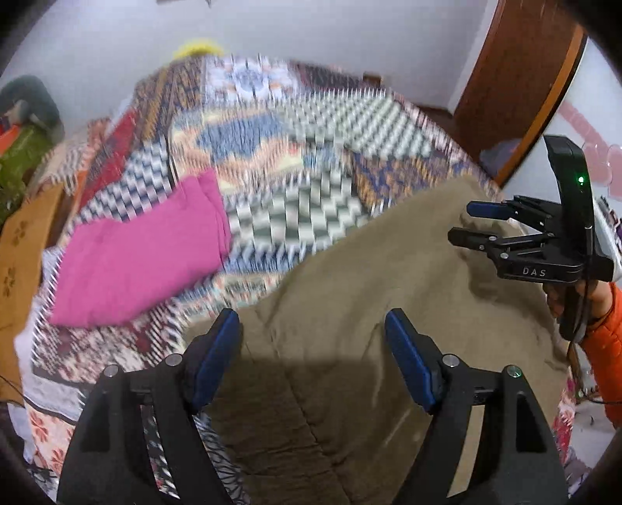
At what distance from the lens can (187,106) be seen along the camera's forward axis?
0.338 meters

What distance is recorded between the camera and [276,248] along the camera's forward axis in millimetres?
196

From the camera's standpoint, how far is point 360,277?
0.565 feet

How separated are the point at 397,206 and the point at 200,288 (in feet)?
0.667

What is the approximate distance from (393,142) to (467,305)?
304 mm

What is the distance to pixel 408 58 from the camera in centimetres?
122.0

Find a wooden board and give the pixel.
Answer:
(20,249)

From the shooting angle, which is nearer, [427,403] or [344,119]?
[427,403]

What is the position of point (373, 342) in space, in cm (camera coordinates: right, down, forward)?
(3.9, 5.9, 14.3)

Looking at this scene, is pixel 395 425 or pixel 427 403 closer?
pixel 427 403

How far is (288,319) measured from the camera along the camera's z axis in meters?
0.147

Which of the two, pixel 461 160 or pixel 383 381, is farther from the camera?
pixel 461 160

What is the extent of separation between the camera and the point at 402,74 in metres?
1.353

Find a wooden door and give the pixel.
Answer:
(513,86)

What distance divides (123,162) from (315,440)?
43.6cm

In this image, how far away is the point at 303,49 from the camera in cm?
101.5

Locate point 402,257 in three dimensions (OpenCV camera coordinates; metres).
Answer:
(0.076, 0.006, 0.191)

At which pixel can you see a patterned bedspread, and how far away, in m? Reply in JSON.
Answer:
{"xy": [272, 155], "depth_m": 0.269}

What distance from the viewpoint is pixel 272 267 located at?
188mm

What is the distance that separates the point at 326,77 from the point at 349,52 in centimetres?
110.3
